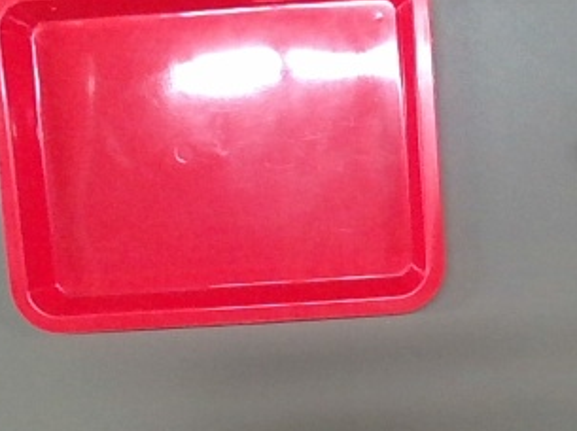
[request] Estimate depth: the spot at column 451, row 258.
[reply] Roughly 56.6cm.
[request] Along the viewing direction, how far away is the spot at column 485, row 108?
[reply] Roughly 55.6cm.
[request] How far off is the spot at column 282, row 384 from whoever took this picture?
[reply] Roughly 58.9cm.
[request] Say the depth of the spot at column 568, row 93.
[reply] Roughly 54.8cm.
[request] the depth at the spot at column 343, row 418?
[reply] Roughly 58.5cm.
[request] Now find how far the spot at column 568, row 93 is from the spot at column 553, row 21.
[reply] Roughly 5.6cm.
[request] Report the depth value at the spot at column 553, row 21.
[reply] Roughly 54.6cm.
